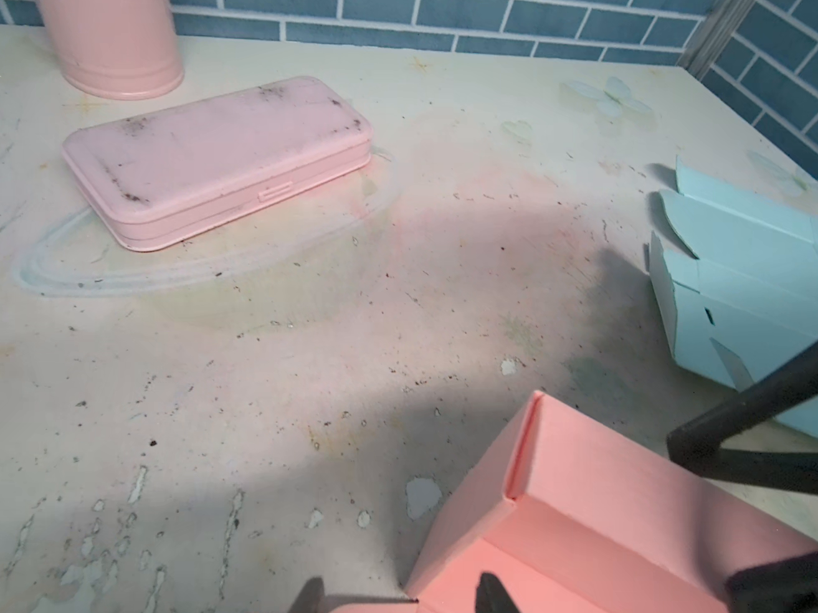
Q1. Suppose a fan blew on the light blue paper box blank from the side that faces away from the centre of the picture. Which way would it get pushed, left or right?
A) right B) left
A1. B

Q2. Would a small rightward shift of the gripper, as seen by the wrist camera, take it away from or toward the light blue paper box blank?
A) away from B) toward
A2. B

